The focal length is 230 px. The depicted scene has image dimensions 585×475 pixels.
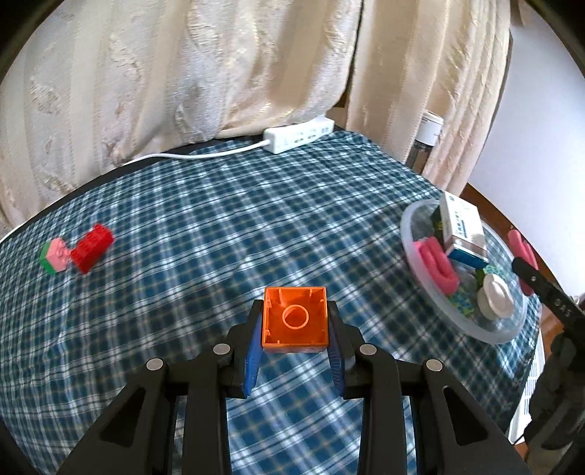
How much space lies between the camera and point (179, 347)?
15.4 centimetres

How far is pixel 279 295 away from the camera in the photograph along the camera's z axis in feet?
0.369

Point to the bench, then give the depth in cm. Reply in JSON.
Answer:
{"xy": [256, 219], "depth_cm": 26.2}

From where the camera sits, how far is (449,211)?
227mm

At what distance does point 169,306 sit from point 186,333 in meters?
0.033

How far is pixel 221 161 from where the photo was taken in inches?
13.92

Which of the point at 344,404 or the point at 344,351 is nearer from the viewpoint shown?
the point at 344,351

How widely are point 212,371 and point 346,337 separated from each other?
5.4 cm

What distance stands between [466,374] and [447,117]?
88.2cm

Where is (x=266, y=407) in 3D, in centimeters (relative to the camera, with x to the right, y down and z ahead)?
(-1.9, 11.6, 13.2)

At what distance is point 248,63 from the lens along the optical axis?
294 millimetres

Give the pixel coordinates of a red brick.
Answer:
(91, 249)

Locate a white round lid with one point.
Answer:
(495,296)

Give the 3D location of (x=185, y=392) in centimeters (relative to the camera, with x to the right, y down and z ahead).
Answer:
(-3.9, 5.2, 6.2)

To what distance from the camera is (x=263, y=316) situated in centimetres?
10.4

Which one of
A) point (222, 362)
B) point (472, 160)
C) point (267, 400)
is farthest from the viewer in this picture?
point (472, 160)

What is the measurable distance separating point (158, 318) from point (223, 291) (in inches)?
2.64

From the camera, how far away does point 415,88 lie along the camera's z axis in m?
0.395

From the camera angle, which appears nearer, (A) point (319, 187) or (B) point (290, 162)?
(A) point (319, 187)

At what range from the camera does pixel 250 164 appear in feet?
1.158

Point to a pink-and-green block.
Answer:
(55, 256)

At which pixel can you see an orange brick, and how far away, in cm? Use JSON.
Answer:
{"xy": [295, 316], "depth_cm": 10.7}
